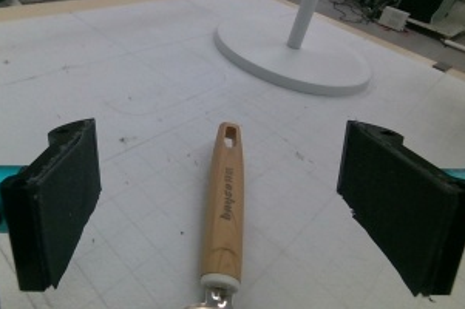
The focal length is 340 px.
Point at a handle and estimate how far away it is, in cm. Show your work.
Location: (224, 217)
Edge pixels: (207, 207), (243, 208)
Apparent size = sqrt((243 - 207)^2 + (208 - 207)^2) = 36 px
Real size ≈ 2.1 cm
Distance from the camera = focal length * real size / apparent size = 340 * 2.1 / 36 = 19.8 cm
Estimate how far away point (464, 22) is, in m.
3.311
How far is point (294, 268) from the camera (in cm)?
19.8
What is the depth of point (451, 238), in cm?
6.3
